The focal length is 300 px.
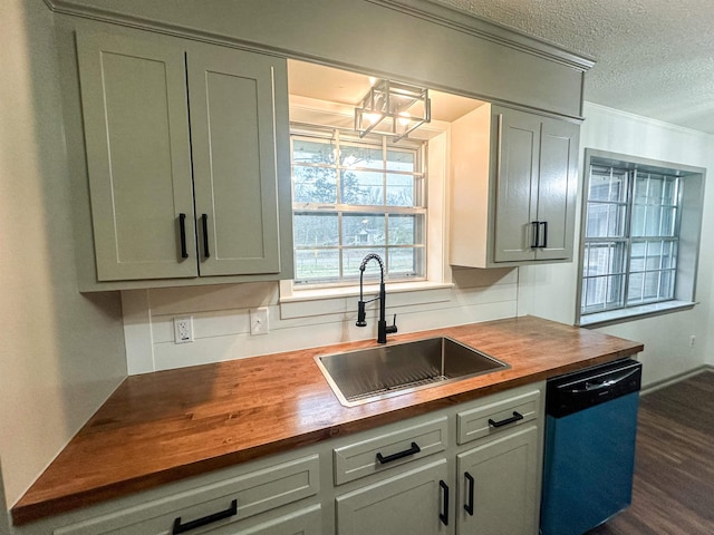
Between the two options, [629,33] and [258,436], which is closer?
[258,436]

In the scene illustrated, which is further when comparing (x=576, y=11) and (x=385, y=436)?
(x=576, y=11)

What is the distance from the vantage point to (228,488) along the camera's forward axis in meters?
0.84

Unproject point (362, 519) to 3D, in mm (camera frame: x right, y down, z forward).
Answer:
(17, 850, 1016)

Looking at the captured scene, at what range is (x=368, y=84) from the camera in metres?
1.39

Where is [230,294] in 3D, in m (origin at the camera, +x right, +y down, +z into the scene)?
(-0.61, 0.13, 1.45)

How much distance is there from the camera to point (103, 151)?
965mm

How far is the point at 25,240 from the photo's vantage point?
30.0 inches

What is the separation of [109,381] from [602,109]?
12.1 feet

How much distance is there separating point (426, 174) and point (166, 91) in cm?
149

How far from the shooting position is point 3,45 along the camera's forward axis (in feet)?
2.38

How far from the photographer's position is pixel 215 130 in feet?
3.52

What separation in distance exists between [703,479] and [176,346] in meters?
3.21

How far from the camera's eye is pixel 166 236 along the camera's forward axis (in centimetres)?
104

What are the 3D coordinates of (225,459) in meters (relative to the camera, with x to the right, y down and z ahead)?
(-0.36, 0.52, 0.82)

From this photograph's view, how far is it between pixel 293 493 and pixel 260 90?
1.36 metres

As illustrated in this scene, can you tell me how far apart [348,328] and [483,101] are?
140cm

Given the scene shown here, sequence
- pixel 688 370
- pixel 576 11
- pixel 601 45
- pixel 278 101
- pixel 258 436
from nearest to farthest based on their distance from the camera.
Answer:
1. pixel 258 436
2. pixel 278 101
3. pixel 576 11
4. pixel 601 45
5. pixel 688 370

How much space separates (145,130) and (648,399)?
4.28 meters

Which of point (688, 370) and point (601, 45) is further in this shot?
point (688, 370)

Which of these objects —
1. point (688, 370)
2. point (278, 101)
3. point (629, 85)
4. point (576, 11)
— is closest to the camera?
point (278, 101)

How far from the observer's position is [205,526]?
824 mm

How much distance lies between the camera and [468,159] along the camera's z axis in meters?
1.75
